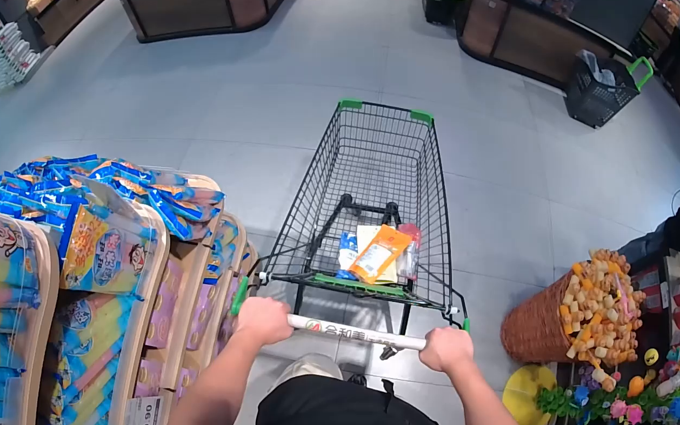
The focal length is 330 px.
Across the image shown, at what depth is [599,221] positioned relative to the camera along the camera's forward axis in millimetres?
1847

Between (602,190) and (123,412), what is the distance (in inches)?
117.88

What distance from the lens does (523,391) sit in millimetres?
1324

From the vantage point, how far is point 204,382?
0.433 m

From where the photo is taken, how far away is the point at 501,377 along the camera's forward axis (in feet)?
4.739

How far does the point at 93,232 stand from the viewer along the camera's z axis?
1.640 feet

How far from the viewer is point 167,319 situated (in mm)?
817

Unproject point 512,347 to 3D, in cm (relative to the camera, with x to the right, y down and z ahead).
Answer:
(90.9, 66.5, 144.3)

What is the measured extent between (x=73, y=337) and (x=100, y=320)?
85 mm

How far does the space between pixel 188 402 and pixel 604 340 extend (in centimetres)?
126.0

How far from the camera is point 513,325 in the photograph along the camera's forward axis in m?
1.453

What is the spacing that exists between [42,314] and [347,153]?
3.827 feet

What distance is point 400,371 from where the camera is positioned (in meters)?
1.526

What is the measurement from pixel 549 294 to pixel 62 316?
158.8 cm

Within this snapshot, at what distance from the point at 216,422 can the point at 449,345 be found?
456mm

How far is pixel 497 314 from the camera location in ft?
5.246

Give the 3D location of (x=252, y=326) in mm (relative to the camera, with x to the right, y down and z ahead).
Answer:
(-171, 221, 604)

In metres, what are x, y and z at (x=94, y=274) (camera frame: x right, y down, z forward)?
(-0.481, 0.107, 0.511)
